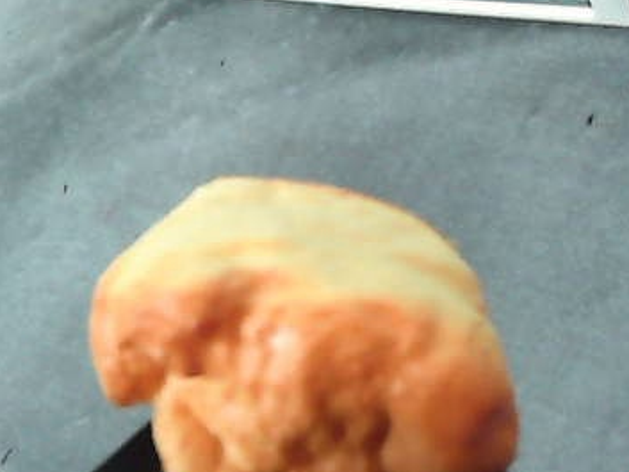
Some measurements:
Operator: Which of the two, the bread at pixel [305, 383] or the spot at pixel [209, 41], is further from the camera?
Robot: spot at pixel [209, 41]
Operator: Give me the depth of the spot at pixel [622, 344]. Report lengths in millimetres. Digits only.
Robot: 297
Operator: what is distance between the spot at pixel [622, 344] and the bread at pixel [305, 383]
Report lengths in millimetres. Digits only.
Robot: 247
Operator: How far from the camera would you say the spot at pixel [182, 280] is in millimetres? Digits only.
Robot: 84
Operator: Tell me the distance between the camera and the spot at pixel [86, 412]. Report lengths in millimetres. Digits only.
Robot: 409
